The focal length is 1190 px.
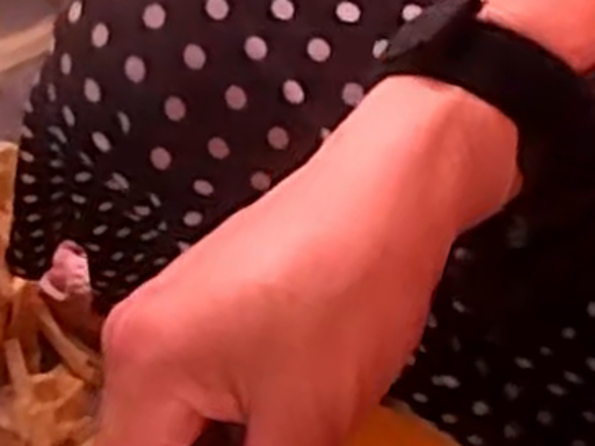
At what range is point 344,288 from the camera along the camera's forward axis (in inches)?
11.04

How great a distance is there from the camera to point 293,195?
30.2cm

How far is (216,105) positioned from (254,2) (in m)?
0.035

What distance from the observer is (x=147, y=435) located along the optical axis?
0.280 meters

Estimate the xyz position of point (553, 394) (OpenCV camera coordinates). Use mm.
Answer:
(100, 68, 482)

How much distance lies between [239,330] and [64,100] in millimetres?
172

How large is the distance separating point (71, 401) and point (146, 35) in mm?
451

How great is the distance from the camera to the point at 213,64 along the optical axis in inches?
15.39

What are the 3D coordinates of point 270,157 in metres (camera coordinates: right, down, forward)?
(-0.009, -0.021, 0.398)

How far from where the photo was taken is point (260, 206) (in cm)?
30.1

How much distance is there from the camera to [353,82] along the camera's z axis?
15.42 inches

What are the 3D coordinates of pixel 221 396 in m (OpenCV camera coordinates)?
(-0.018, 0.041, 0.280)

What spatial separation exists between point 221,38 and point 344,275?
0.446ft

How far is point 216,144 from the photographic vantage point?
0.399 meters

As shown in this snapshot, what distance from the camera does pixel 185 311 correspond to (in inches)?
10.91

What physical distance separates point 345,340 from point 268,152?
0.431ft

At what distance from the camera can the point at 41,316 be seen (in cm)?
79.8

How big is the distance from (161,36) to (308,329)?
5.99 inches
